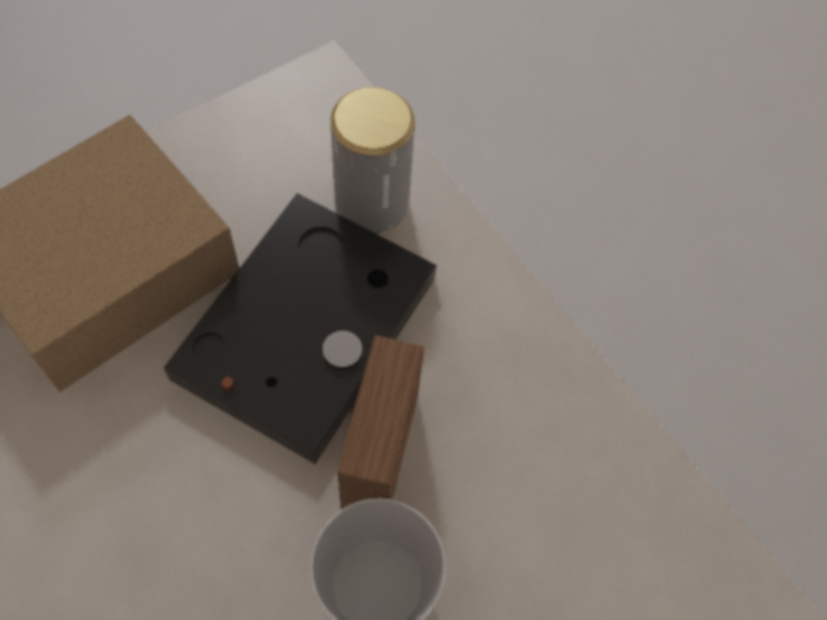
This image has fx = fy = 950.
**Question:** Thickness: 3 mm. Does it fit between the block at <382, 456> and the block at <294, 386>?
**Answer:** yes

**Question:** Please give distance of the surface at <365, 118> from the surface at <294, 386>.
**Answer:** 214 mm

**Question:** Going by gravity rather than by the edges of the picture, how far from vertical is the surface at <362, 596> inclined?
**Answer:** 90°

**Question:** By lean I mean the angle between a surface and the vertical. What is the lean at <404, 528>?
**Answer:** 11°

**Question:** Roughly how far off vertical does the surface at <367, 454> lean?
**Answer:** 90°

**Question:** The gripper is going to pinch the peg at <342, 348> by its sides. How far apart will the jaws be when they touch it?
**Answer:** 30 mm

